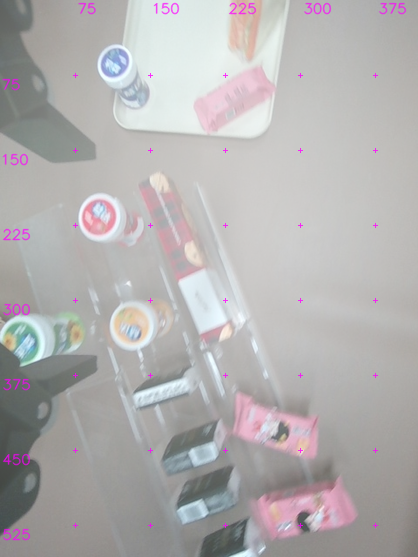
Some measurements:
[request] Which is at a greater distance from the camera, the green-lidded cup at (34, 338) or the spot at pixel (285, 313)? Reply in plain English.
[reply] I think the spot at pixel (285, 313).
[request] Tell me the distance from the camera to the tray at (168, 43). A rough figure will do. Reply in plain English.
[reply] It's roughly 561mm from the lens.
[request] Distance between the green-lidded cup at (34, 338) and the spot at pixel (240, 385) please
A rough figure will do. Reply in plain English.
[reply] Looks like 319mm.
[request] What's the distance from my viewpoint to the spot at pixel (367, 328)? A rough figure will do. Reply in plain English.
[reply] Roughly 506mm from the viewpoint.
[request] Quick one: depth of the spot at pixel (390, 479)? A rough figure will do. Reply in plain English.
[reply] 498mm from the camera.
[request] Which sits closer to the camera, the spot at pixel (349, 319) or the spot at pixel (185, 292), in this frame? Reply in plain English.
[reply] The spot at pixel (185, 292) is nearer.
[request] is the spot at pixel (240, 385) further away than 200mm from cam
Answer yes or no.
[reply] Yes.
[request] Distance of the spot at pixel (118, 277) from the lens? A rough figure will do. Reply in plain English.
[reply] Close to 536mm.
